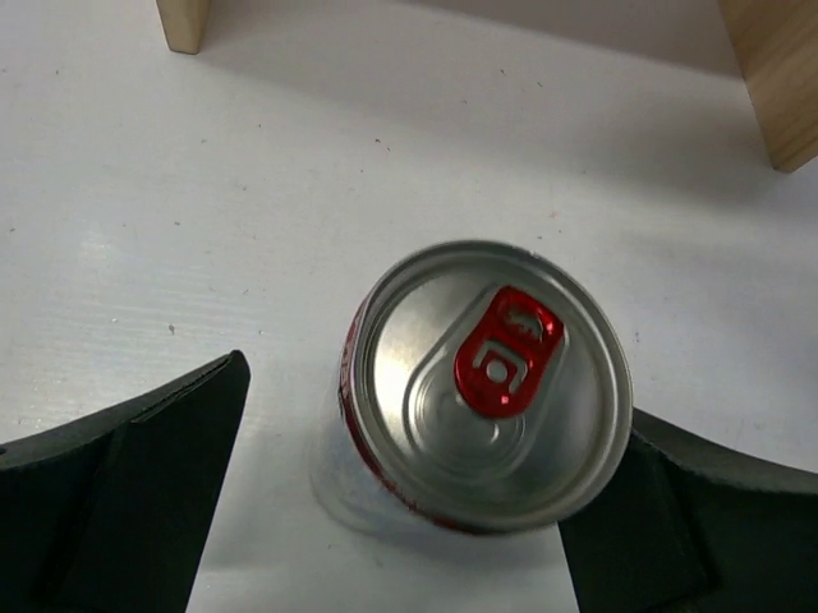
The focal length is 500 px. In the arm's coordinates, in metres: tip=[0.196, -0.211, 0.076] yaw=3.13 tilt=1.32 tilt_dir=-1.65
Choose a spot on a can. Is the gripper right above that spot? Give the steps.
Can: at (483, 401)
Where the gripper would land: (387, 369)
Error right in the picture ~ 0.002 m
Error up in the picture ~ -0.026 m
Picture right, in the arm's axes = (cos(yaw), sin(yaw)) = (cos(3.13), sin(3.13)) = (-1.000, 0.012)
Picture up, in the arm's axes = (-sin(yaw), cos(yaw)) = (-0.012, -1.000)
Move = error right * picture right + error up * picture up = 0.002 * (-1.000, 0.012) + (-0.026) * (-0.012, -1.000) = (-0.002, 0.026) m
Goal = tip + move = (0.196, -0.211) + (-0.002, 0.026) = (0.194, -0.185) m
Distance to move = sqrt((-0.002)**2 + 0.026**2) = 0.026 m
Lined up (within 0.02 m)? 0.026 >= 0.02, so no
